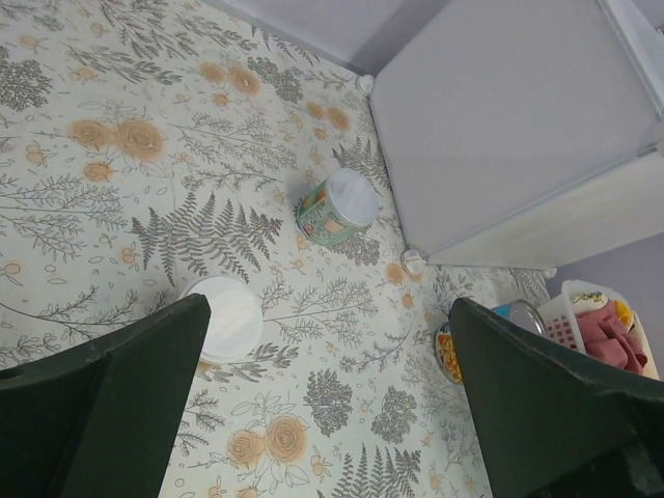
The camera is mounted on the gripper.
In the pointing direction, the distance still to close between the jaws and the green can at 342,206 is 22.5 centimeters.
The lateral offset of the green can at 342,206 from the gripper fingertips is 1.3 centimeters to the right.
